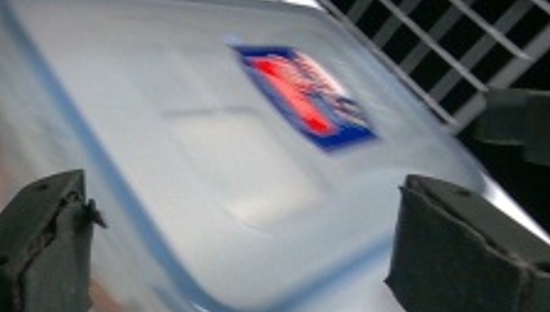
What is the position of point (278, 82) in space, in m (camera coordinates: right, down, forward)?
(0.000, -0.027, 0.202)

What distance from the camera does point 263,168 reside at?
6.40 inches

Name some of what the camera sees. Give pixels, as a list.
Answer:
- container (190, 158)

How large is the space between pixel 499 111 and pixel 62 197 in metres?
0.221

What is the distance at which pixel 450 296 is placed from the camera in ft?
0.297

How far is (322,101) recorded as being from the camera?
0.211 meters

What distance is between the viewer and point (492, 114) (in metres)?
0.260

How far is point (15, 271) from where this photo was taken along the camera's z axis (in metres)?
0.063

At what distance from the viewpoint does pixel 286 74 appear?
0.209 metres

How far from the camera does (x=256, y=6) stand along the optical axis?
0.237 meters

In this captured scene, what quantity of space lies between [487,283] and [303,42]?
170mm

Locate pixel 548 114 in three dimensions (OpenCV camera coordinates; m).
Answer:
(0.096, -0.014, 0.207)

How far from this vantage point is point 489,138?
26.1cm
